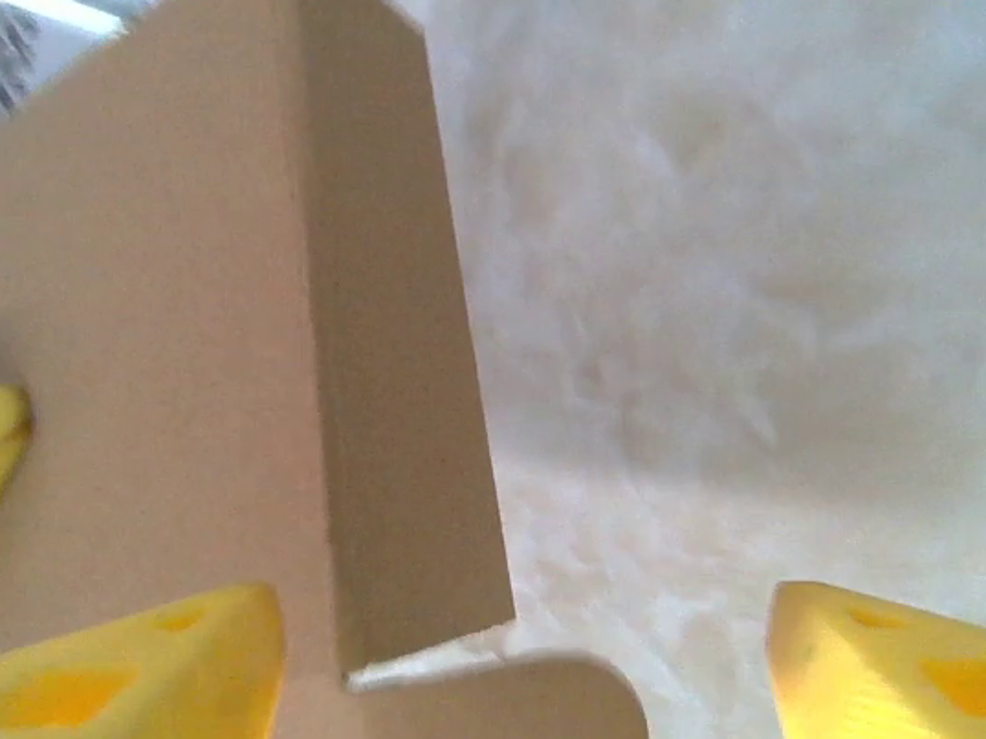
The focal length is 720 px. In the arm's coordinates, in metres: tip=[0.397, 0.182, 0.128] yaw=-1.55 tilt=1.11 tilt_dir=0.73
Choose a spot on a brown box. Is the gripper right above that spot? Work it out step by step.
Brown box: pixel (198, 246)
Spot straight below the gripper: (923, 593)
Offset right in the image ≈ -0.072 m
Offset up in the image ≈ 0.070 m
Image right, in the arm's axes = (cos(yaw), sin(yaw)) = (cos(-1.55), sin(-1.55)) = (0.021, -1.000)
Image up, in the arm's axes = (-sin(yaw), cos(yaw)) = (1.000, 0.021)
Move = offset right * image right + offset up * image up = -0.072 * (0.021, -1.000) + 0.070 * (1.000, 0.021) = (0.068, 0.073) m
New position = tip + move = (0.397, 0.182) + (0.068, 0.073) = (0.465, 0.255) m
Length of the move = sqrt(0.068^2 + 0.073^2) = 0.100 m
Lined up (within 0.02 m)? 0.100 >= 0.02, so no
